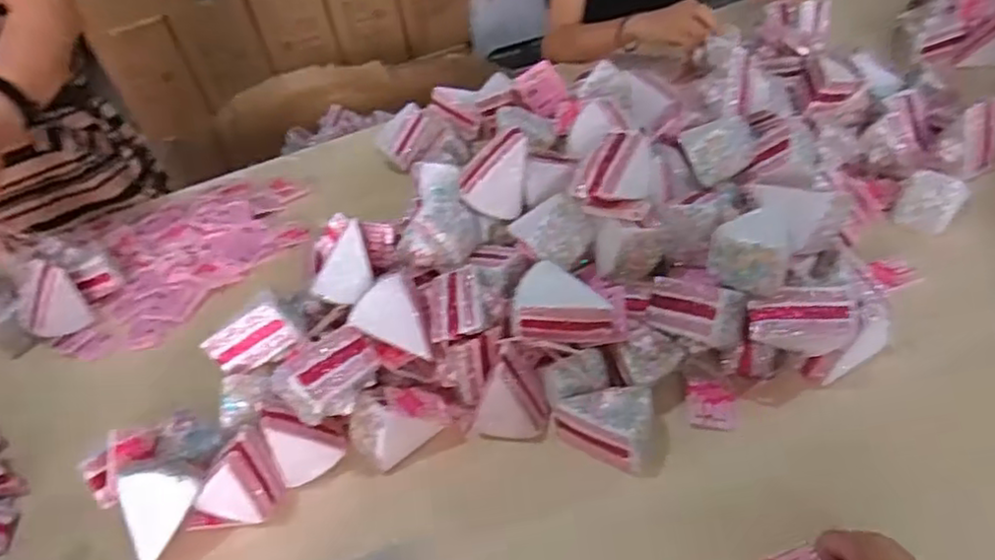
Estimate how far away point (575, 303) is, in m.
0.581
